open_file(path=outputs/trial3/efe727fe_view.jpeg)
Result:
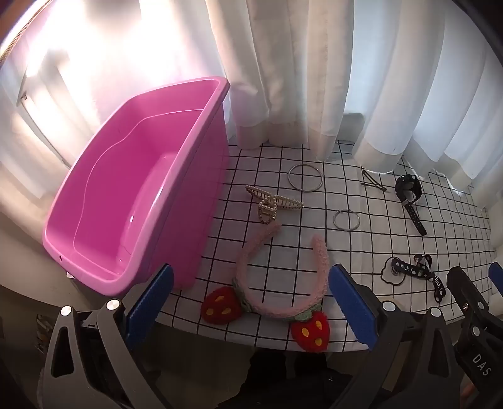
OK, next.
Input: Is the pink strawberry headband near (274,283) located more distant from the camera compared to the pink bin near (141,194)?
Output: no
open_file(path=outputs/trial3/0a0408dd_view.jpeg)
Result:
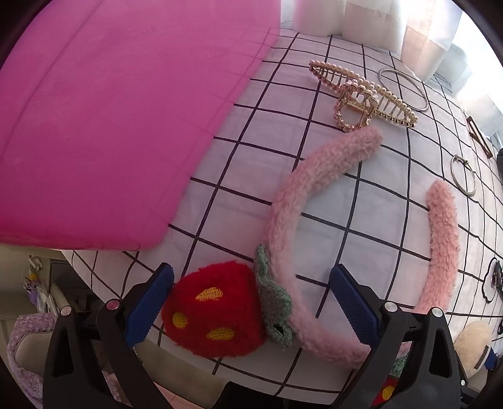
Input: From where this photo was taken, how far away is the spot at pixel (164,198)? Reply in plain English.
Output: The spot at pixel (164,198) appears at a camera distance of 11.2cm.
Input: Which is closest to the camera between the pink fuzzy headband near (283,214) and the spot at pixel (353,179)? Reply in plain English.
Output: Of the pink fuzzy headband near (283,214) and the spot at pixel (353,179), the camera is closer to the pink fuzzy headband near (283,214).
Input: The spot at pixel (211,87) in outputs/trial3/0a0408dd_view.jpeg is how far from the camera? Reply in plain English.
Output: Relative to the camera, the spot at pixel (211,87) in outputs/trial3/0a0408dd_view.jpeg sits at a depth of 10.7cm.
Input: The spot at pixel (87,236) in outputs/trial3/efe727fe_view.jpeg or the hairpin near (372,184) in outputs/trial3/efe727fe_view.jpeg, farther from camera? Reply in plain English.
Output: Checking the spot at pixel (87,236) in outputs/trial3/efe727fe_view.jpeg against the hairpin near (372,184) in outputs/trial3/efe727fe_view.jpeg, the farther from the camera turns out to be the hairpin near (372,184) in outputs/trial3/efe727fe_view.jpeg.
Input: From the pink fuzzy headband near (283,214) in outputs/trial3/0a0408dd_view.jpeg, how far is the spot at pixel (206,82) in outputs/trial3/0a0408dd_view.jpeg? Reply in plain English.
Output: The distance from the pink fuzzy headband near (283,214) in outputs/trial3/0a0408dd_view.jpeg to the spot at pixel (206,82) in outputs/trial3/0a0408dd_view.jpeg is 9.2cm.
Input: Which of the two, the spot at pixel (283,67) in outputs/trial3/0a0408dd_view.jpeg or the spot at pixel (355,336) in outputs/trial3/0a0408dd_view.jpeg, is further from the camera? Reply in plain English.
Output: Checking the spot at pixel (283,67) in outputs/trial3/0a0408dd_view.jpeg against the spot at pixel (355,336) in outputs/trial3/0a0408dd_view.jpeg, the farther from the camera turns out to be the spot at pixel (283,67) in outputs/trial3/0a0408dd_view.jpeg.
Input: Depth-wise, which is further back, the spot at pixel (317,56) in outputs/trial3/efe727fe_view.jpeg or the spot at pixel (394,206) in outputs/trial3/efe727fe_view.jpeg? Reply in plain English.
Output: Depth comparison of the spot at pixel (317,56) in outputs/trial3/efe727fe_view.jpeg and the spot at pixel (394,206) in outputs/trial3/efe727fe_view.jpeg: the farther is the spot at pixel (394,206) in outputs/trial3/efe727fe_view.jpeg.
